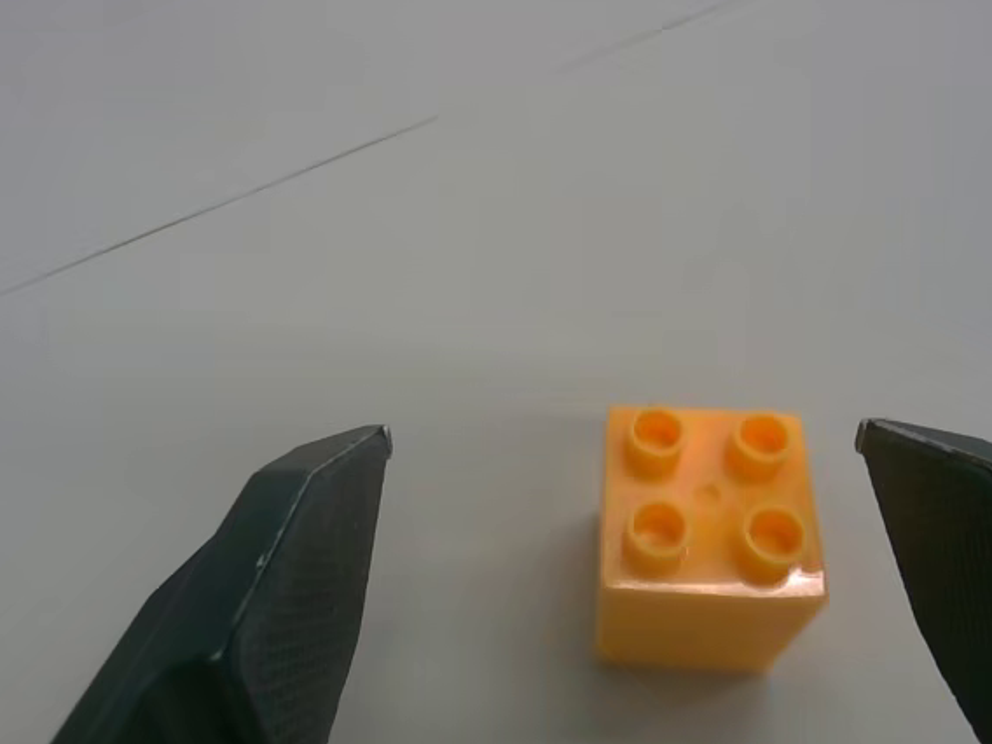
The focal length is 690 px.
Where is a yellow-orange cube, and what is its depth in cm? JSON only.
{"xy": [708, 537], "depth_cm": 9.8}
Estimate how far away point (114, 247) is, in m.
0.19
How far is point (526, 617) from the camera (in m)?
0.11
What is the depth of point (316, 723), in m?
0.07
